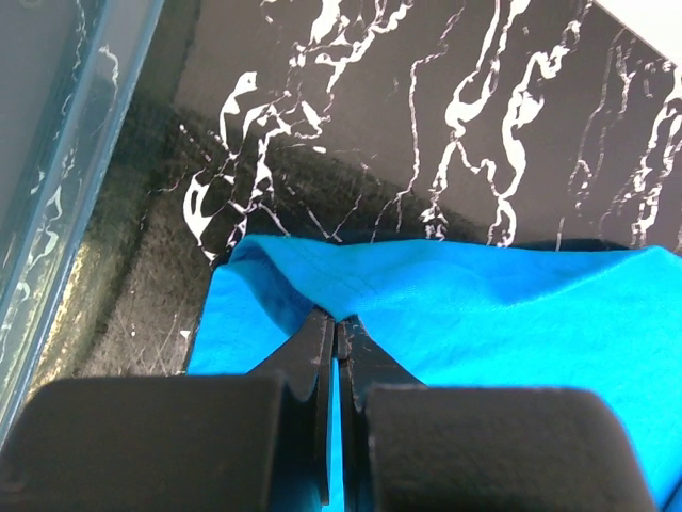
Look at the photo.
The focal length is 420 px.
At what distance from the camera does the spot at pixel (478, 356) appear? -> The spot at pixel (478, 356) is at a depth of 26.1 cm.
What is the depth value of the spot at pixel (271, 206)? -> The depth of the spot at pixel (271, 206) is 20.0 cm.
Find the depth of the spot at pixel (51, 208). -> The distance between the lens and the spot at pixel (51, 208) is 16.7 cm.
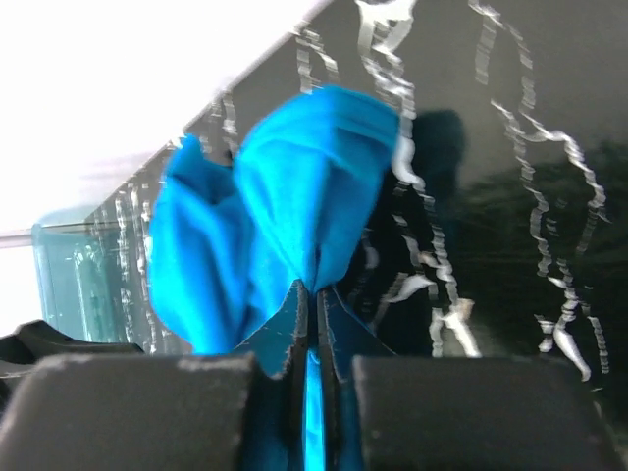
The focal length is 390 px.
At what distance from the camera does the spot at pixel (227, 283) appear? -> The spot at pixel (227, 283) is at a depth of 21.7 cm.
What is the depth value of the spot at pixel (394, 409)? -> The depth of the spot at pixel (394, 409) is 3.1 cm.
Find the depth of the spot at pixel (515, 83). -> The distance between the lens and the spot at pixel (515, 83) is 11.2 cm.
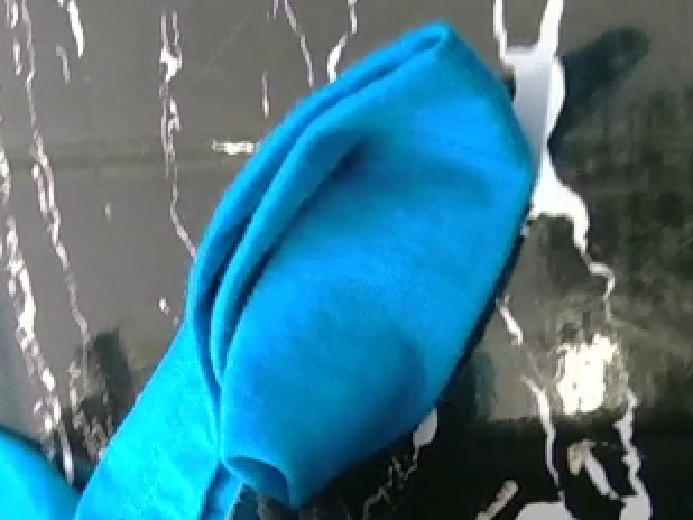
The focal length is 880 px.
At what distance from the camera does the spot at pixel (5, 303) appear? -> The spot at pixel (5, 303) is at a depth of 28.4 cm.
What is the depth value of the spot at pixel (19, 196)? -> The depth of the spot at pixel (19, 196) is 25.3 cm.
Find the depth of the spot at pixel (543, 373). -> The distance between the lens and the spot at pixel (543, 373) is 10.6 cm.
